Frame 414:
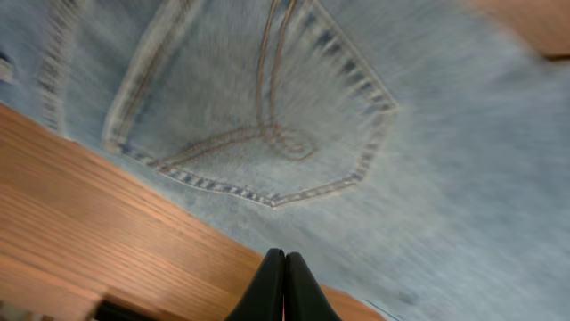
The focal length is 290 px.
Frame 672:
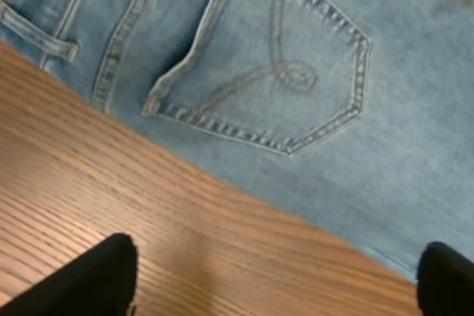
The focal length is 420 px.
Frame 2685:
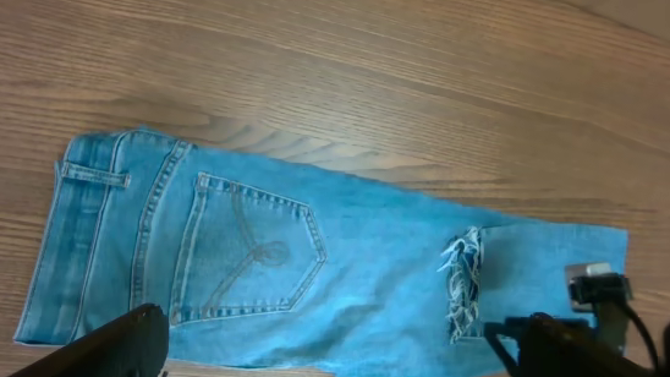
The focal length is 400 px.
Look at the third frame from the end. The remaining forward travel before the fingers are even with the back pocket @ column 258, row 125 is 0.108 meters.
